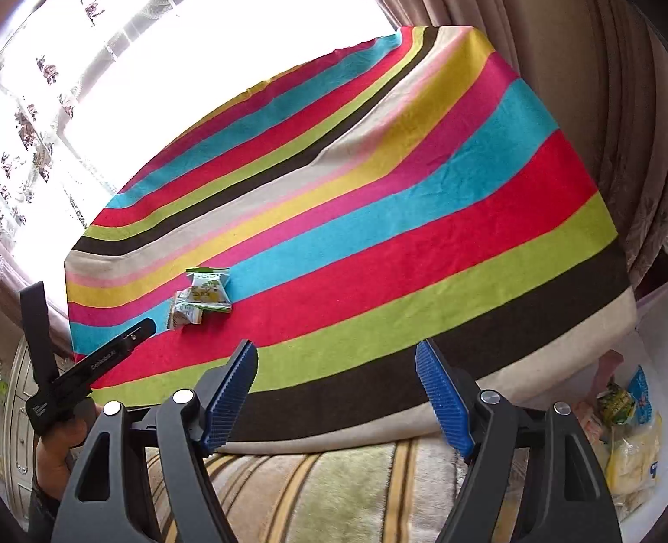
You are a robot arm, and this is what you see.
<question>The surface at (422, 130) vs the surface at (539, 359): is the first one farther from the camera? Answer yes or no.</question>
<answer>yes</answer>
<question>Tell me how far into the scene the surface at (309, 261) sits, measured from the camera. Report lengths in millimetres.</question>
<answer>285</answer>
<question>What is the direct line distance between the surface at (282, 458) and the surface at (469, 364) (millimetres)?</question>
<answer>155</answer>
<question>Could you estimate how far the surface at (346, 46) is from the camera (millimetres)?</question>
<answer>427</answer>
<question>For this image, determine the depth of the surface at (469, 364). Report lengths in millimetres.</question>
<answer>159</answer>
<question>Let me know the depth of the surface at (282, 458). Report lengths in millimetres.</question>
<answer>166</answer>
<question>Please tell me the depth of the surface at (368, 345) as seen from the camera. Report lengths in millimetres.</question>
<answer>200</answer>
